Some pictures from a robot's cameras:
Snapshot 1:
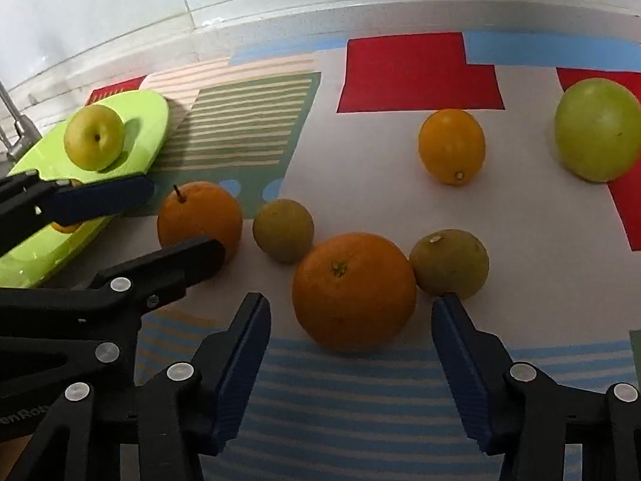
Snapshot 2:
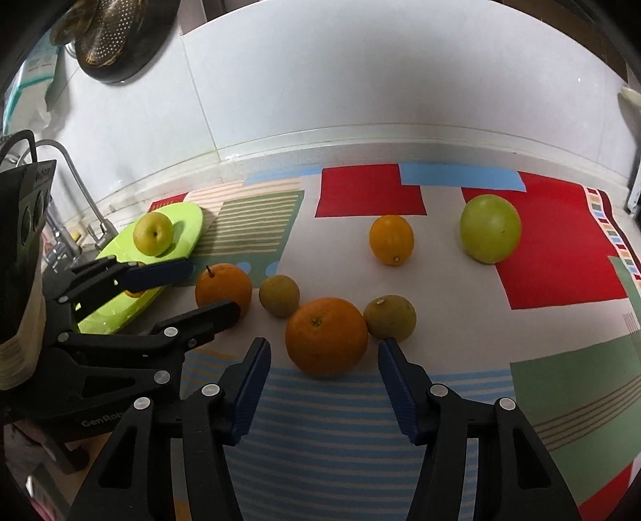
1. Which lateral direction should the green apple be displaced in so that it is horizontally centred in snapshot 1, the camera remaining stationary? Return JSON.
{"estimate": "right"}
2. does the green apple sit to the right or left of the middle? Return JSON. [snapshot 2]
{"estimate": "left"}
